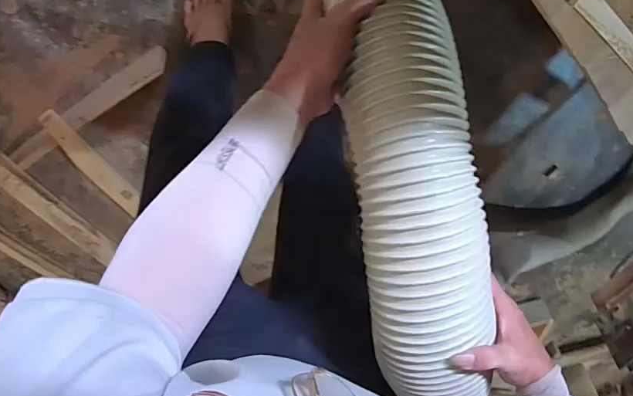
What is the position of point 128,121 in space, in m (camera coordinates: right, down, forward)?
(-0.531, -0.210, 1.262)

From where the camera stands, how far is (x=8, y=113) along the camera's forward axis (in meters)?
1.103

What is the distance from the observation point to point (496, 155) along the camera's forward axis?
1.480 metres

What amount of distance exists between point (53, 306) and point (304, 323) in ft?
1.226

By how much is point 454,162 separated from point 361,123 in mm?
96

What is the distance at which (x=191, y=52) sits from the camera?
102.2 centimetres

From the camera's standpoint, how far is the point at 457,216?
1.406 feet

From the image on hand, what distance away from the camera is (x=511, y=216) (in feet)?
5.990

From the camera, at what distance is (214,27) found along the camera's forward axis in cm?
99.9

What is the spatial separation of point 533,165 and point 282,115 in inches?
54.14

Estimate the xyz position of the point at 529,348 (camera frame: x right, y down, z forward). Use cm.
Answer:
(23.2, 16.8, 46.5)

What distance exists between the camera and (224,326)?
601 mm

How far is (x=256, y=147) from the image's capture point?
0.395 meters

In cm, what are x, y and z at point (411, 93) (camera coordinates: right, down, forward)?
(8.8, -9.5, 42.3)

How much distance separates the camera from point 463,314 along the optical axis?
434 millimetres
